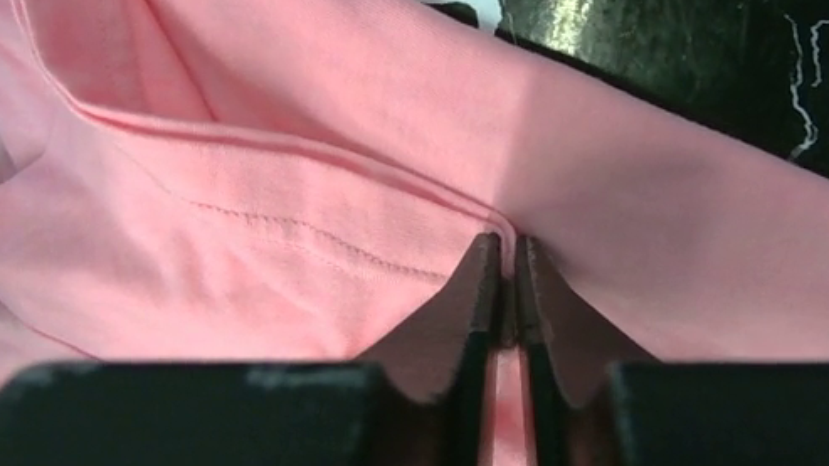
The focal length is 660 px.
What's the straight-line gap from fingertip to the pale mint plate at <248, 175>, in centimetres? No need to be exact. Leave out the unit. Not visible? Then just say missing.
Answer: missing
Robot self-check: advance 5cm in gripper direction; still short of the pink cloth at <221, 175>? Write 1 for yes and 0 for no. Not visible? Then just say missing.
Answer: 0
